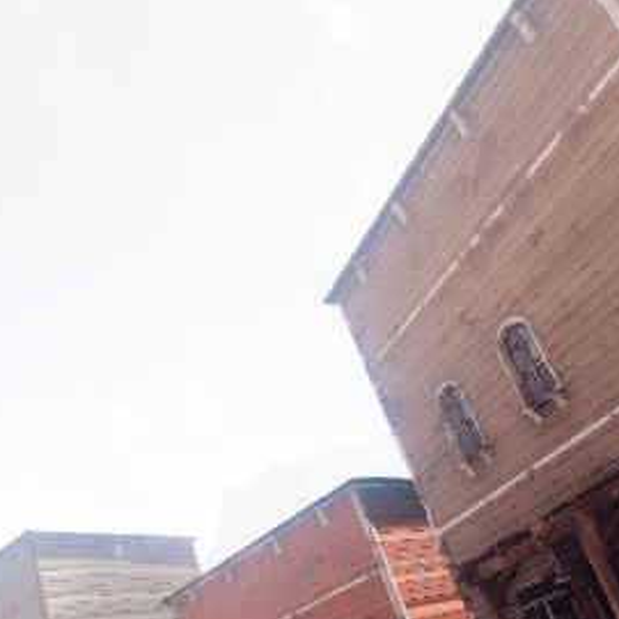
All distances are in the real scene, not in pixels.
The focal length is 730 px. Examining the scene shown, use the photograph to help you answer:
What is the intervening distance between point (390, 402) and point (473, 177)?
4.88 metres

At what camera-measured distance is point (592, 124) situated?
11835 mm

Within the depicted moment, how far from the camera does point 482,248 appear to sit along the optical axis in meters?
13.8

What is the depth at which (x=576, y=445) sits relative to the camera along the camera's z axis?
11871mm

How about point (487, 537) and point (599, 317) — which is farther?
point (487, 537)

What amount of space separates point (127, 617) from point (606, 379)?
19.5m

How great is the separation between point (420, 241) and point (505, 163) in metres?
2.44

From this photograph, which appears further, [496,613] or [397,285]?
[397,285]

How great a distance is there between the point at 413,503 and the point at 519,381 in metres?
6.26

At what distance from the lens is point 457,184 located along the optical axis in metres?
14.3

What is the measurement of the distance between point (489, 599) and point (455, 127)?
8.26 meters

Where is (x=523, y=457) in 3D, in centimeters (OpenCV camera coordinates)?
(367, 264, 1281)

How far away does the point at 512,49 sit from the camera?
13211 mm

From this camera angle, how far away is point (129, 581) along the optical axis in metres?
25.4

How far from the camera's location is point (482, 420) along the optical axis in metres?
13.7

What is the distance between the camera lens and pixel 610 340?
11.4m

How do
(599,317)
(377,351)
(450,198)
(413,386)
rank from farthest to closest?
(377,351) > (413,386) > (450,198) > (599,317)

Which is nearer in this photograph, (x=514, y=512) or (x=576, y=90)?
(x=576, y=90)

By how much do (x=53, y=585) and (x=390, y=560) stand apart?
12836 millimetres

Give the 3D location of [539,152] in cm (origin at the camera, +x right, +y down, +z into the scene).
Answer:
(352, -225, 1267)

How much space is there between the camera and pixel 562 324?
1219 cm

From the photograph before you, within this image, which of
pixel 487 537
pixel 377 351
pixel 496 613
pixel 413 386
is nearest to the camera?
pixel 496 613

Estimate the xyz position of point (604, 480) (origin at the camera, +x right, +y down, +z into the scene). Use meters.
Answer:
(4.08, 2.46, 10.37)
